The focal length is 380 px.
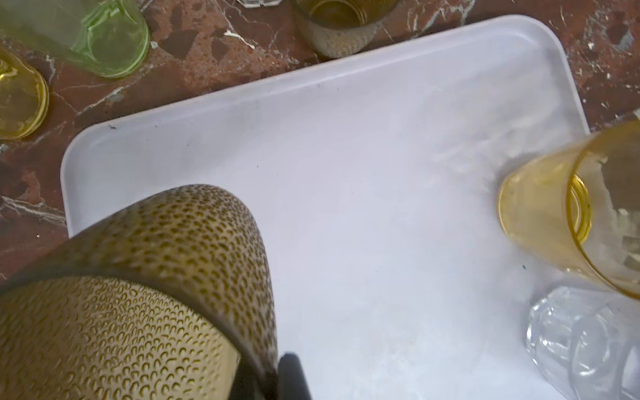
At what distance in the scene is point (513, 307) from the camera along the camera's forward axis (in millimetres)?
296

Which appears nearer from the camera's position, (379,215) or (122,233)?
(122,233)

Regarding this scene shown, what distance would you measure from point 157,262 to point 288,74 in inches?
8.66

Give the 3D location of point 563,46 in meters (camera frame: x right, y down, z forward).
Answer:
(0.184, -0.112, 0.305)

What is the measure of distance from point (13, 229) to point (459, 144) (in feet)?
1.147

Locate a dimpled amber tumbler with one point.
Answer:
(114,352)

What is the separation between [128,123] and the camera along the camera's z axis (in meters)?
0.273

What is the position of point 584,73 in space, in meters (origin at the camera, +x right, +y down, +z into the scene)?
(0.198, -0.091, 0.305)

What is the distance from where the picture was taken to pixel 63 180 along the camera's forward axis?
0.266m

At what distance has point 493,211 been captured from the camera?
297mm

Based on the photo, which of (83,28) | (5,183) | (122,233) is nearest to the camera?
(122,233)

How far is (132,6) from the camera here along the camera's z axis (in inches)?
9.59

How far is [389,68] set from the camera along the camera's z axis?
0.293 m

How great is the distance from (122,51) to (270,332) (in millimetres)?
237

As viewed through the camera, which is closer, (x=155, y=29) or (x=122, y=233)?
(x=122, y=233)

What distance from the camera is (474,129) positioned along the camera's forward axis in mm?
297

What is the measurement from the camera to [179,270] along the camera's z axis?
0.083 metres

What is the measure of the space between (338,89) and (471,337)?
193mm
